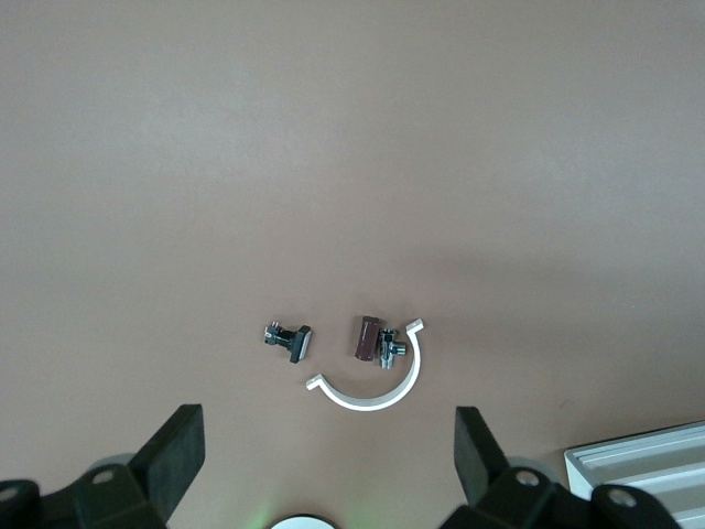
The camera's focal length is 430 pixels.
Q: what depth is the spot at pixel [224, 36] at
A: The spot at pixel [224, 36] sits about 57.6 centimeters away.
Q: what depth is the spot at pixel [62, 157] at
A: The spot at pixel [62, 157] sits about 60.5 centimeters away.
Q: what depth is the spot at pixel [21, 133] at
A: The spot at pixel [21, 133] sits about 59.9 centimeters away.
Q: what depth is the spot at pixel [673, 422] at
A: The spot at pixel [673, 422] sits about 67.9 centimeters away.
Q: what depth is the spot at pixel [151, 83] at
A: The spot at pixel [151, 83] sits about 58.7 centimeters away.
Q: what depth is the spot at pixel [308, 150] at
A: The spot at pixel [308, 150] sits about 60.4 centimeters away.
